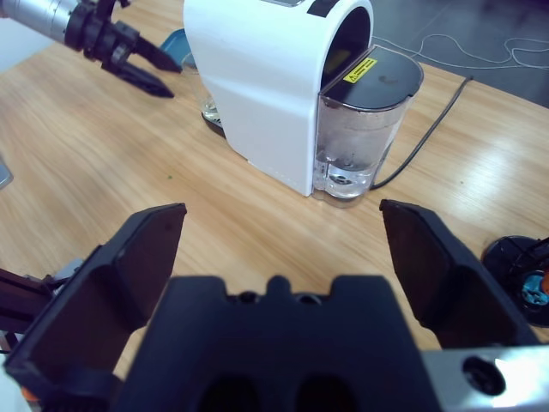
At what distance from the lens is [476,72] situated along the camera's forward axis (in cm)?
166.0

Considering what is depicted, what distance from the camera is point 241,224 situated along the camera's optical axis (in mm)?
364

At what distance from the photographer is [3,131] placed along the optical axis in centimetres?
51.9

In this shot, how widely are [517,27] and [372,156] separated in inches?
113.09

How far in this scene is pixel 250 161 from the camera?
1.369ft

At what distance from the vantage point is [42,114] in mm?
535

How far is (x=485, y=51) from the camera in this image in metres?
1.777

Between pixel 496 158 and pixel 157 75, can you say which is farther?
pixel 157 75

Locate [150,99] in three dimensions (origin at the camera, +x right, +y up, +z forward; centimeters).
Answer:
(-27.3, 24.6, 53.1)

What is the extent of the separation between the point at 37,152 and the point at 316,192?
1.753ft

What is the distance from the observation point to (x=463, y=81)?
0.482 m

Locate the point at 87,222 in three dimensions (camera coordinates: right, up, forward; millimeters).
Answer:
(-294, -7, 384)

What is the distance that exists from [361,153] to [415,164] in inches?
6.81

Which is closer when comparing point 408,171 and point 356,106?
point 356,106

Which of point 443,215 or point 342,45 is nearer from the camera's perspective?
point 342,45

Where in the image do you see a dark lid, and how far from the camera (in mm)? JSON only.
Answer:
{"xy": [383, 80], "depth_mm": 241}

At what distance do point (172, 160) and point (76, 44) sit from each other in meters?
0.196

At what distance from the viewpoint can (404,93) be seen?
230 mm

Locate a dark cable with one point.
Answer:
[431,130]
